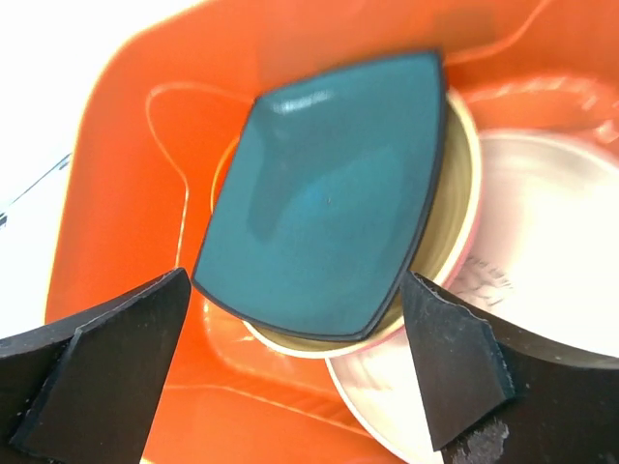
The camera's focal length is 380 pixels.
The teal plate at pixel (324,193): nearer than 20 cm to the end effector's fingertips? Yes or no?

Yes

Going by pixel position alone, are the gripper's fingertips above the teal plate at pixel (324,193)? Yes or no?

No

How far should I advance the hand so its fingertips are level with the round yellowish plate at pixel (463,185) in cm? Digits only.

6.3

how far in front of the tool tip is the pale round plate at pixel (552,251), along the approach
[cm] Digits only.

5.0

